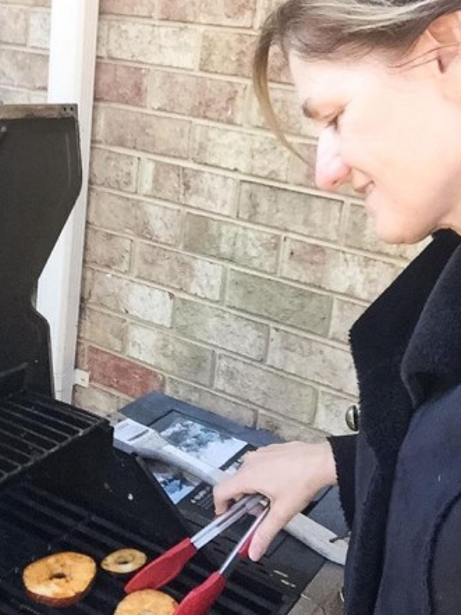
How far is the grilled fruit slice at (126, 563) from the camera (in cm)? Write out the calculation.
Edge pixels: (105, 571), (142, 552)
Physical size ≈ 5.9 cm
Size in pixels = √((142 - 105)² + (571 - 552)²) = 42 px
Focal length ≈ 760 px
Depth = focal length · physical size / size in pixels = 760 · 5.9 / 42 = 106.8 cm
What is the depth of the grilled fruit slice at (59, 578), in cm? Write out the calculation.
Edge pixels: (22, 577), (95, 577)
Physical size ≈ 9.8 cm
Size in pixels = 95 - 22 = 73 px
Depth = focal length · physical size / size in pixels = 760 · 9.8 / 73 = 102.0 cm
